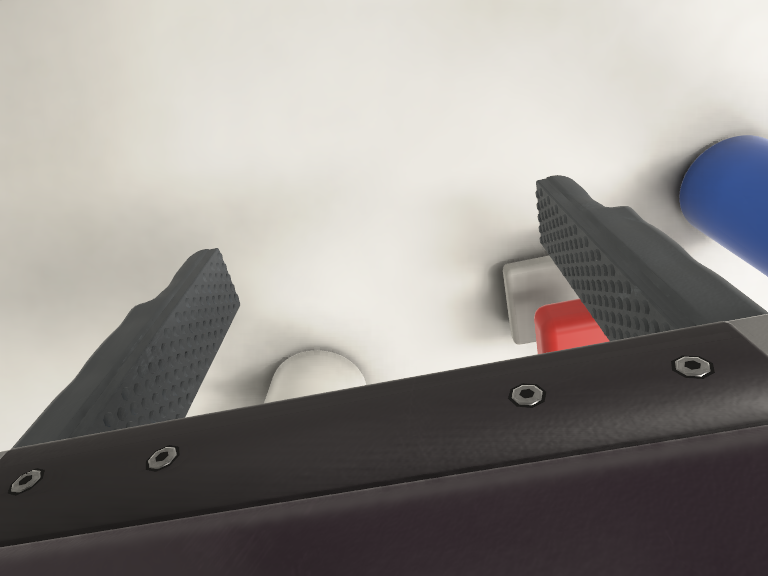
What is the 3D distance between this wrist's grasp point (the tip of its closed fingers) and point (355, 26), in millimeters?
173

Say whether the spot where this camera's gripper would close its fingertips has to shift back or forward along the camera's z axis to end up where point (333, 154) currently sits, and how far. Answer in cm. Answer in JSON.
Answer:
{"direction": "forward", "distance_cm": 14.3}

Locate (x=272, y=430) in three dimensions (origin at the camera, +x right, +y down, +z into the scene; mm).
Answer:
(-15, 20, 73)

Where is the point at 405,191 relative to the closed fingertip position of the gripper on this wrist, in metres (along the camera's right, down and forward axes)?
(0.015, -0.047, 0.154)

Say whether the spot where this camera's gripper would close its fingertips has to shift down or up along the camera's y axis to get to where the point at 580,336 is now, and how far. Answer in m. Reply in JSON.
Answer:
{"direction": "down", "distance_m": 0.042}

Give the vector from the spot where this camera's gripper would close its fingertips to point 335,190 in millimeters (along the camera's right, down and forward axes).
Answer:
(-30, -48, 153)

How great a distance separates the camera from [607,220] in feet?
0.44

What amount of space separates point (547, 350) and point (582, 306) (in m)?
0.03

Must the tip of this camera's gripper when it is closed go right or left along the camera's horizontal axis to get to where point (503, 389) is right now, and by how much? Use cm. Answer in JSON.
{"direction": "right", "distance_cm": 1.7}

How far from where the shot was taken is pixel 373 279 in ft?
1.21

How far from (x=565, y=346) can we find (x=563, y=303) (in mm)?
26

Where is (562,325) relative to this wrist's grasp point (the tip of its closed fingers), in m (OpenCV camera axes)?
(0.102, 0.036, 0.109)

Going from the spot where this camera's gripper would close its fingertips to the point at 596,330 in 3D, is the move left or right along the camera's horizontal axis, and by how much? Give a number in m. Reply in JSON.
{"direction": "right", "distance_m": 0.120}

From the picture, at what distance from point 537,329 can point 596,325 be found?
0.03m

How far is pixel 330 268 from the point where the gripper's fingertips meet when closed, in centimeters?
18.3

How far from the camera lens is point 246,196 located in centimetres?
34.0

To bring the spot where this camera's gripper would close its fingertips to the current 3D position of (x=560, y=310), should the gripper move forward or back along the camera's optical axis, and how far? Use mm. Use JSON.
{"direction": "forward", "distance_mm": 117}

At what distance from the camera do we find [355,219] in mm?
348

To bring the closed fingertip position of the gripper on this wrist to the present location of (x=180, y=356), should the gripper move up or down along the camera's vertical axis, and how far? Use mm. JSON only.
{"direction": "down", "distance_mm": 34}

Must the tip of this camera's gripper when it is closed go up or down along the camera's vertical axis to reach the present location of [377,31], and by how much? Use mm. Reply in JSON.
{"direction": "up", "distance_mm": 130}
